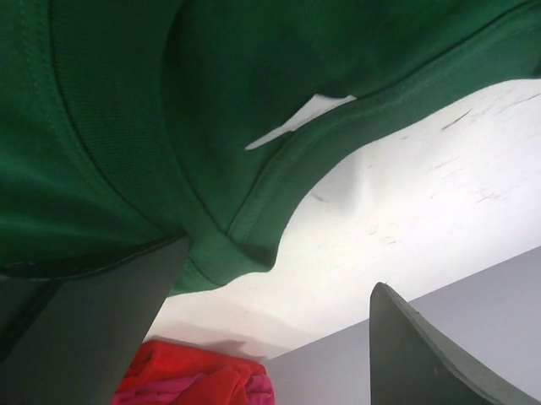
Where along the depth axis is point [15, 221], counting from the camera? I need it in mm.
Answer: approx. 108 millimeters
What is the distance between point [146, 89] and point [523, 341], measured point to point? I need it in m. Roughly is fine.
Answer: approx. 0.45 meters
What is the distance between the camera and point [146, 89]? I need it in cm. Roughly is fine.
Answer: approx. 9 centimeters
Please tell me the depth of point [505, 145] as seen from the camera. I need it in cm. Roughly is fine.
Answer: approx. 23 centimeters
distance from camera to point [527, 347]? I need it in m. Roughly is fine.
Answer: approx. 0.36 meters
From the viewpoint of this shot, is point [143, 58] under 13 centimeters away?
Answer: yes
